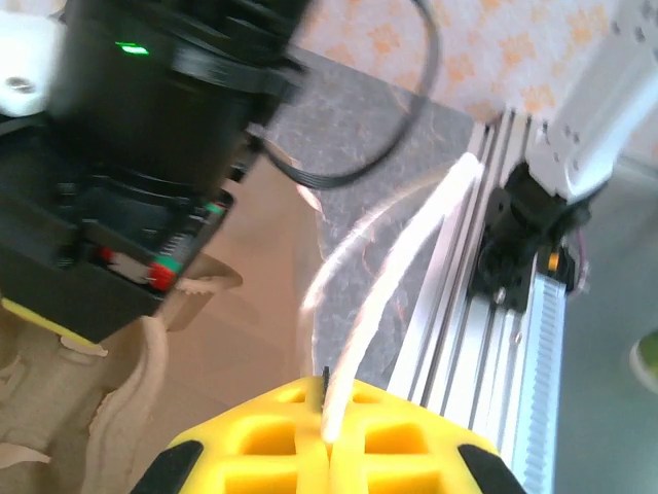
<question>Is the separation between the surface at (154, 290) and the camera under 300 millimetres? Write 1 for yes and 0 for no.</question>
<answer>1</answer>
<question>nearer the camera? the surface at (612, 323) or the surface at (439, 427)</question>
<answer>surface at (439, 427)</answer>
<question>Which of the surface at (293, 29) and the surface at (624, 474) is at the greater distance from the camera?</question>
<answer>surface at (624, 474)</answer>
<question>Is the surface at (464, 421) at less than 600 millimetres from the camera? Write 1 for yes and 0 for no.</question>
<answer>1</answer>
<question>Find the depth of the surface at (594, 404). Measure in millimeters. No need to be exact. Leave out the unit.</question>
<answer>431</answer>
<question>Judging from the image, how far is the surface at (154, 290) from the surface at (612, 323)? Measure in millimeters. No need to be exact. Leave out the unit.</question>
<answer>562</answer>
